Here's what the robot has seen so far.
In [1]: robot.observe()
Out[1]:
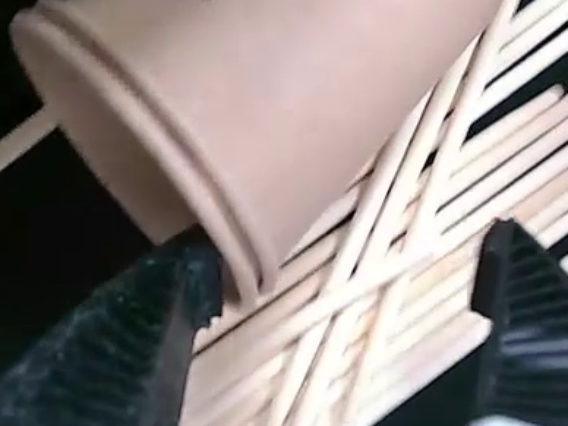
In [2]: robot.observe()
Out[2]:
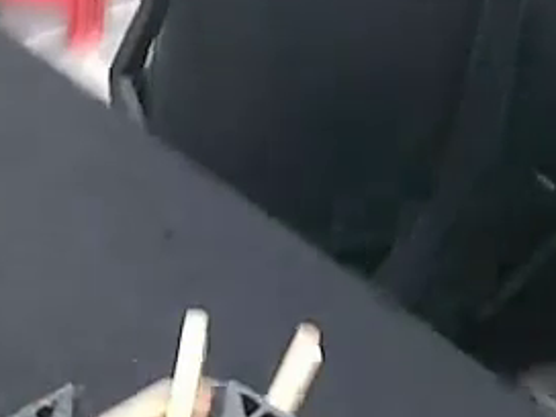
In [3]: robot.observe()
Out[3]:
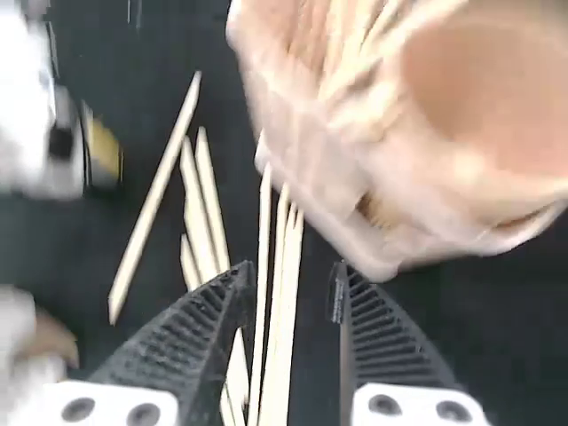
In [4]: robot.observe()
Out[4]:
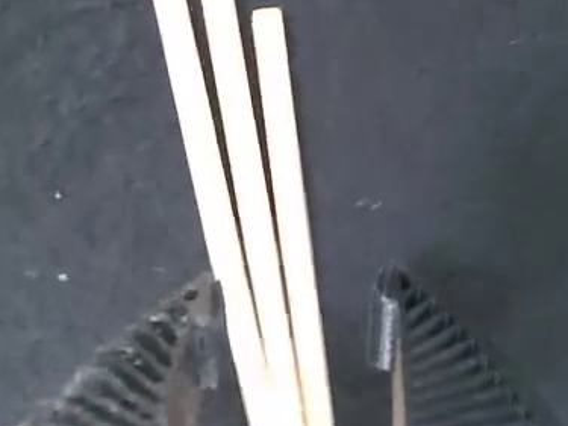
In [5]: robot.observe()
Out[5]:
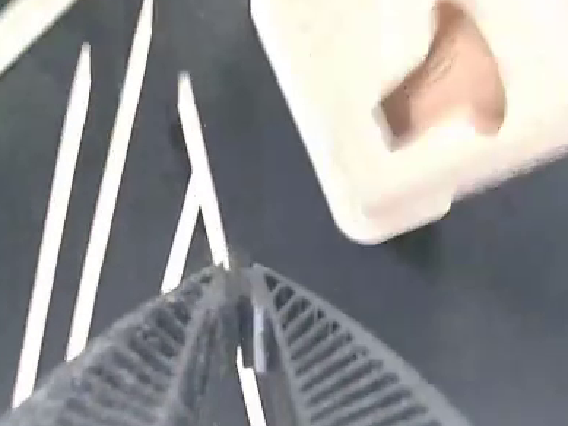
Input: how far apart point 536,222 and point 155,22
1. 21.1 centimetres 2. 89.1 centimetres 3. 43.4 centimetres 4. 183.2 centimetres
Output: 1.
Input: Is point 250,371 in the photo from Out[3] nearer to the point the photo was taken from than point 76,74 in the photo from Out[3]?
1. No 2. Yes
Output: 2.
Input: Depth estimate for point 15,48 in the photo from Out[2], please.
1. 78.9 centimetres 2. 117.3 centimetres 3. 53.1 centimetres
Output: 3.
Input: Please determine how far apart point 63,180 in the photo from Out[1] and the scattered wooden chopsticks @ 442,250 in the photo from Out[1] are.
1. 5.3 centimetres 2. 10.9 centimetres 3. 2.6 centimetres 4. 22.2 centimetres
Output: 2.
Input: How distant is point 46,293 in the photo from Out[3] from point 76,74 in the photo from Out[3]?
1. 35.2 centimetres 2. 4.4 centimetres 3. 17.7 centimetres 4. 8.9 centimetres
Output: 3.
